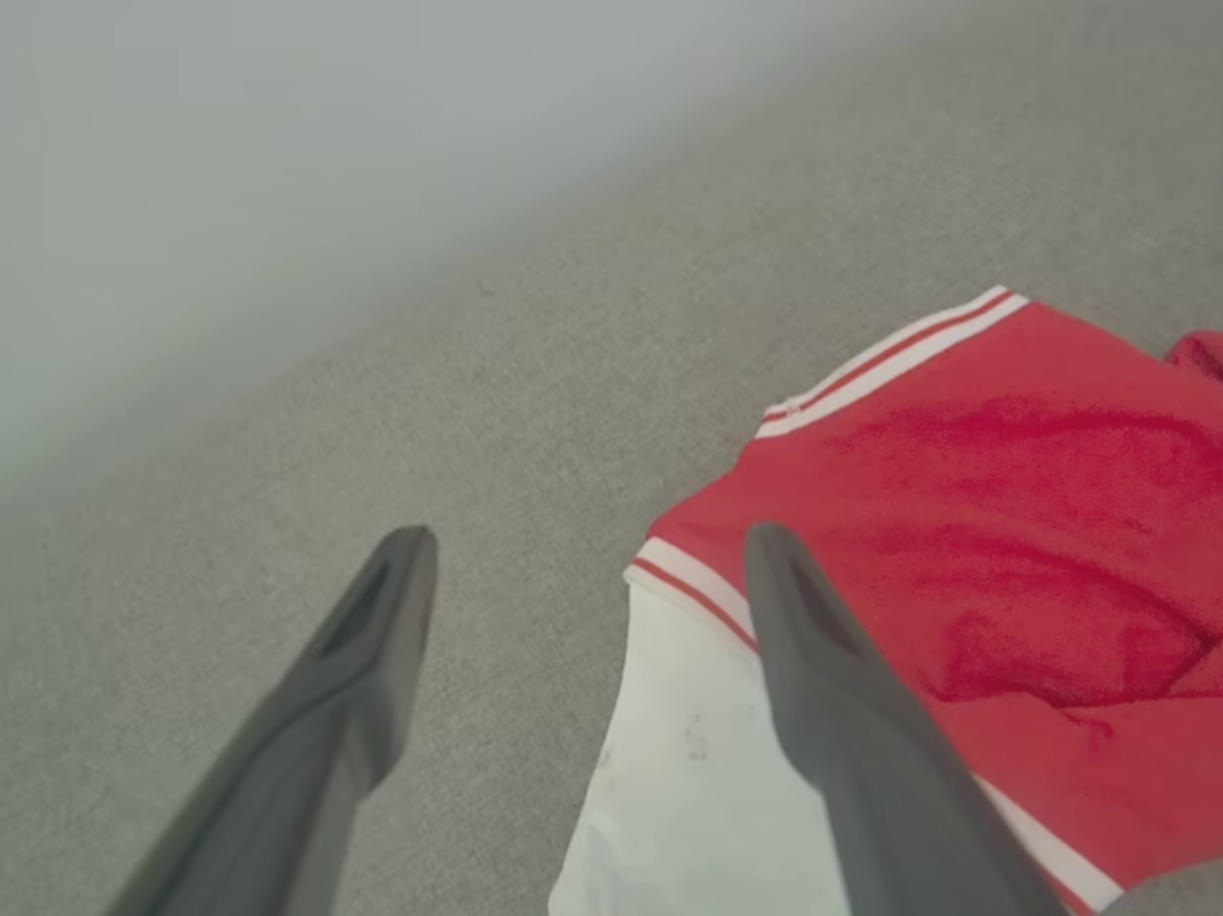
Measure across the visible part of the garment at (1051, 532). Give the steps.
Actual size: about 19.6 cm
Endpoints: (992, 292), (1138, 882)
Apparent size = sqrt((1138 - 992)^2 + (882 - 292)^2) = 608 px
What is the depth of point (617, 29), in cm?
52.5
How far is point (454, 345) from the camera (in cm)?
37.9
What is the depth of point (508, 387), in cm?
35.1
